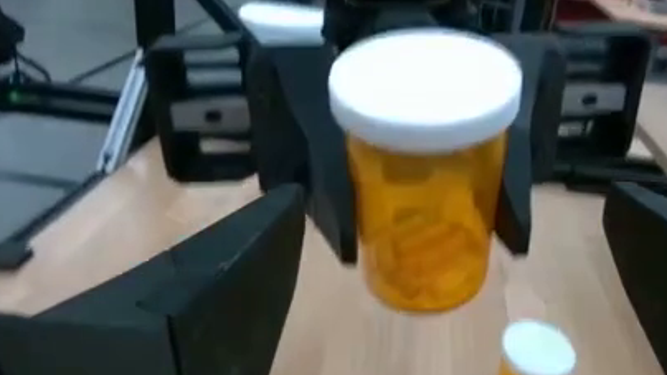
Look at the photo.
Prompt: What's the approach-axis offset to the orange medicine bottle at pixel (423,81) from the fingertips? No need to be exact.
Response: 1in

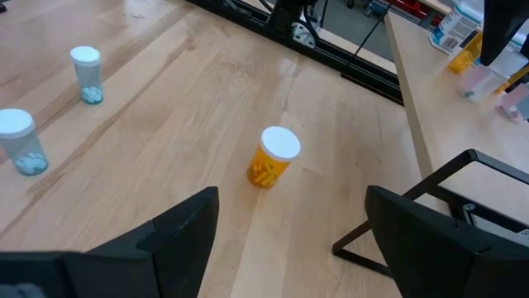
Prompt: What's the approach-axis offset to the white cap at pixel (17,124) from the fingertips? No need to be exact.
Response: 4in

